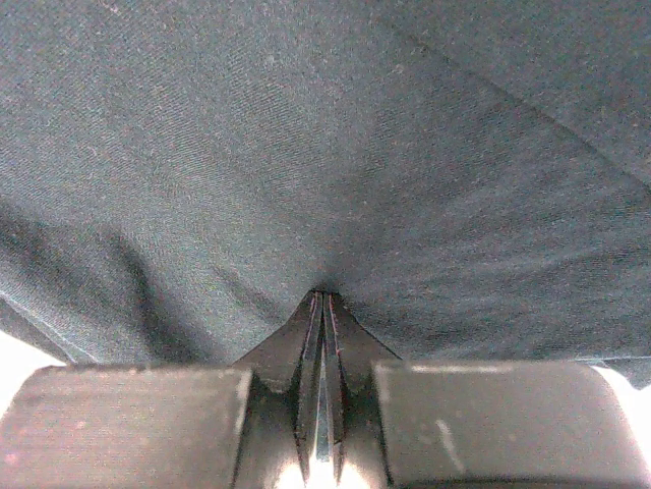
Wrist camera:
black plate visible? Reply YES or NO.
NO
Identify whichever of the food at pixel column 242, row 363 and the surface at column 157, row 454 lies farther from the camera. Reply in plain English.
I can't tell, because I don't see any food.
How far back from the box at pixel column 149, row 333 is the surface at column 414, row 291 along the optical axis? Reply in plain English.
I can't see the box here.
Can the camera see the puckered black cloth right now? Reply YES or NO.
YES
